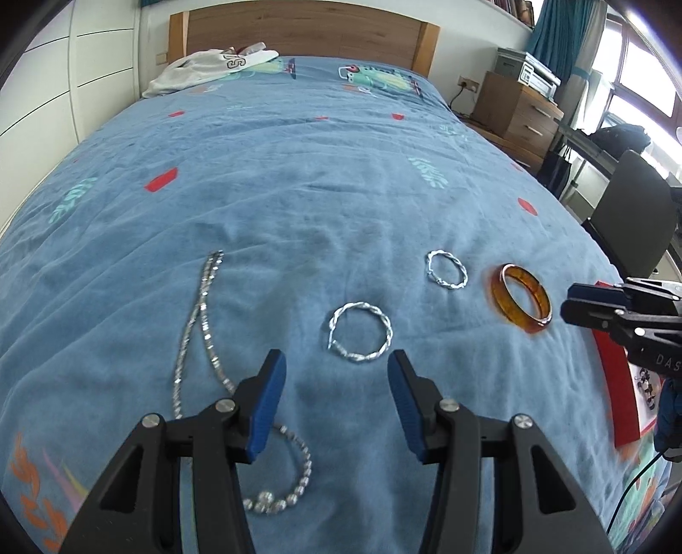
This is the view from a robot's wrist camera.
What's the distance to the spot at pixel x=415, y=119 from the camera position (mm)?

568 millimeters

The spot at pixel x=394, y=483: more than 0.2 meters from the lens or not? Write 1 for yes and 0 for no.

0

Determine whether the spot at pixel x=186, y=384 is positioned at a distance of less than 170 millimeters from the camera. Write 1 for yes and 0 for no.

1

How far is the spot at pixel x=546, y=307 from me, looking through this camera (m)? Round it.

0.20 meters

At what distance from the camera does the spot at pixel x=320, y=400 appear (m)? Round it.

0.13 meters

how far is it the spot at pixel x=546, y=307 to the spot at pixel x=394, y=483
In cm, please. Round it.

21 centimeters

